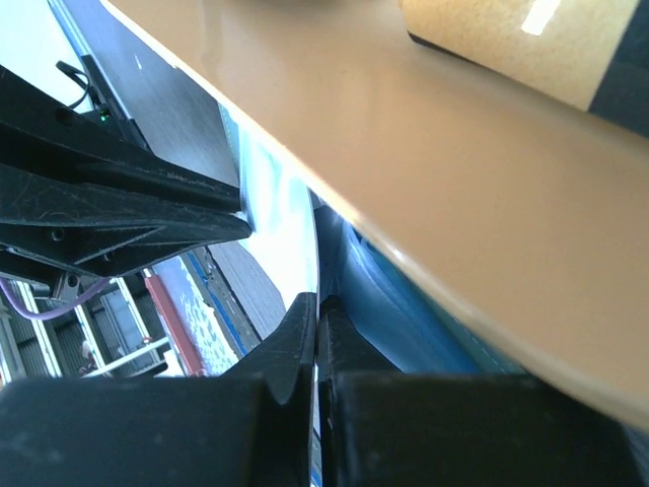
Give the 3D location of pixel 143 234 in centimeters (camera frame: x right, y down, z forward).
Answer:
(-7.7, -0.4, 18.5)

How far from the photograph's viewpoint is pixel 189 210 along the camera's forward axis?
0.598 ft

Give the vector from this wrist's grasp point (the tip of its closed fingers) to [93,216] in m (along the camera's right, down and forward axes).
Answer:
(-0.084, -0.030, 0.015)

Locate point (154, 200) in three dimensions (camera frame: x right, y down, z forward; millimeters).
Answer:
(-69, -17, 177)

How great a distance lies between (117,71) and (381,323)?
1.206 ft

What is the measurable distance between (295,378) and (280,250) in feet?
0.372

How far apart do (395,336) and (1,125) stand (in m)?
0.154

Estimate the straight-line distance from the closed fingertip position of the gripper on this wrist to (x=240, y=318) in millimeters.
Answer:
208

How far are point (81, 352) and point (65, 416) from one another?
4385 mm

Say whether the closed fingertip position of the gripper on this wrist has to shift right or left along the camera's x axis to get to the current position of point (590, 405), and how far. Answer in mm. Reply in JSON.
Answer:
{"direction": "right", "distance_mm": 23}

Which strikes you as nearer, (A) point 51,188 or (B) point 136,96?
(A) point 51,188

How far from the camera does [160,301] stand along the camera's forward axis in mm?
790

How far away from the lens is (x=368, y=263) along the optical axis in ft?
0.404

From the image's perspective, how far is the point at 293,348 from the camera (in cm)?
9.3

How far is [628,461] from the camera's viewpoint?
0.030m

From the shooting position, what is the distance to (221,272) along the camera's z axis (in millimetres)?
346

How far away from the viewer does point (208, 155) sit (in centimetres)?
24.7

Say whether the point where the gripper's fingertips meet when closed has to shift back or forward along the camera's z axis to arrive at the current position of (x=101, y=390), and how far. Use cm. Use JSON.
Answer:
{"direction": "back", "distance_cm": 11.6}

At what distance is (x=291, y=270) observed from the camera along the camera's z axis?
0.183m

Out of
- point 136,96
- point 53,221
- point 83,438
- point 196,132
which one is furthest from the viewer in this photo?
point 136,96

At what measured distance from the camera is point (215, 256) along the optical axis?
34.0 centimetres

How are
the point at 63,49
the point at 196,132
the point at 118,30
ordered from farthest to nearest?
the point at 63,49 → the point at 118,30 → the point at 196,132

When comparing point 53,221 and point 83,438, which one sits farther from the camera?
point 53,221

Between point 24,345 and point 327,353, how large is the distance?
4.508 m

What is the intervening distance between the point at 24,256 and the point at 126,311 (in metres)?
4.210

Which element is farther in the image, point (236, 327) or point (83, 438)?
point (236, 327)

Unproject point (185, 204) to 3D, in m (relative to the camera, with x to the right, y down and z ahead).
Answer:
(-0.058, -0.016, 0.183)
